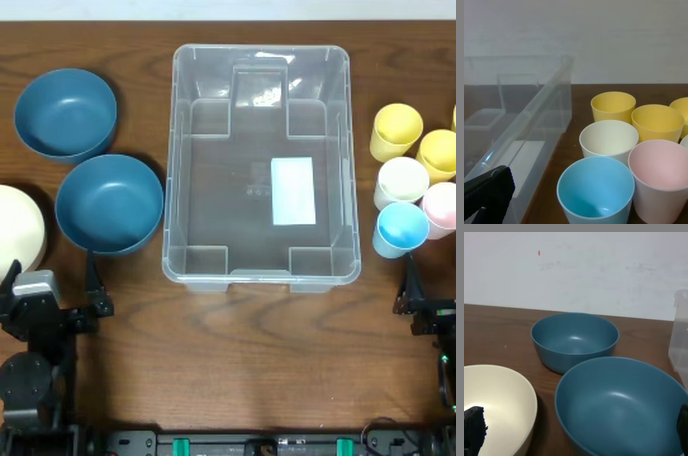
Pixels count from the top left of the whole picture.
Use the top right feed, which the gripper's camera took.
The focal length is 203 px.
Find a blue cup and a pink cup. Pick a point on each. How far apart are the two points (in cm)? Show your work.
Blue cup: pixel (595, 186), depth ≈ 24.7 cm
Pink cup: pixel (663, 168), depth ≈ 26.1 cm
Offset in the image plane ≈ 9.0 cm
Depth offset = 26.1 − 24.7 = 1.4 cm
Straight-line distance = √(offset in the image plane² + depth offset²) = √(9.0² + 1.4²) = 9.1 cm
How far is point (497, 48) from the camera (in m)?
0.59
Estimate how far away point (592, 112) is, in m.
0.48
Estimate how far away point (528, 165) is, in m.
0.26
